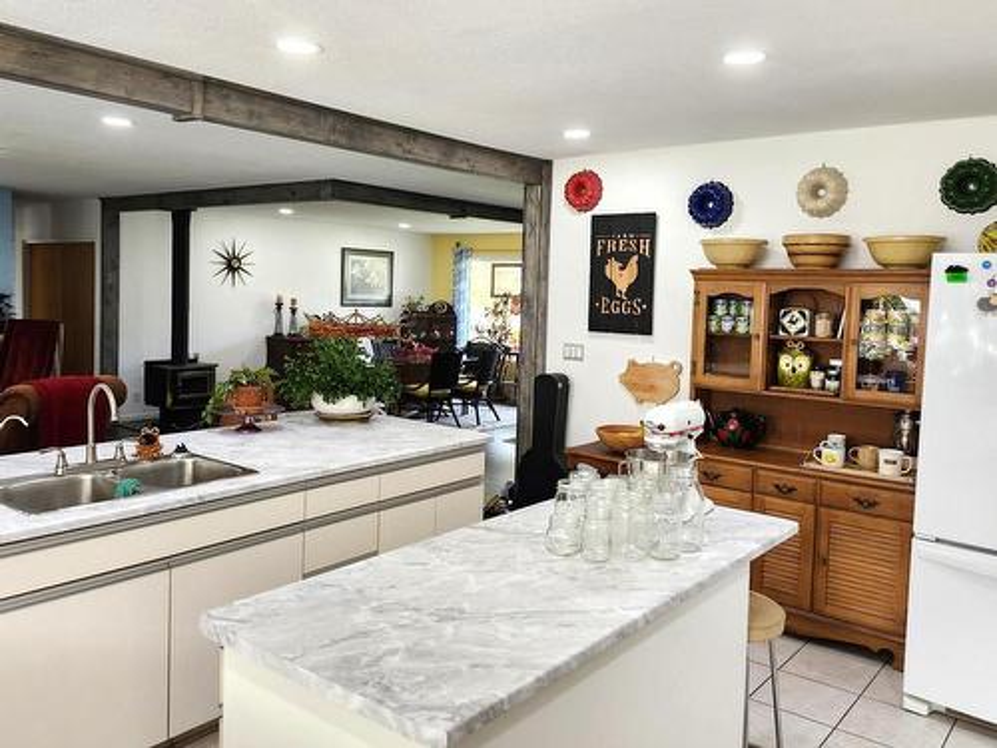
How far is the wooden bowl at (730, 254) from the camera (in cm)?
429.3
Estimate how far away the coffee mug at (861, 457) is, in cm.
389.1
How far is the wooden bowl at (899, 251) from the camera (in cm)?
372.1
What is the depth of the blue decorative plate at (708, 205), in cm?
452.3
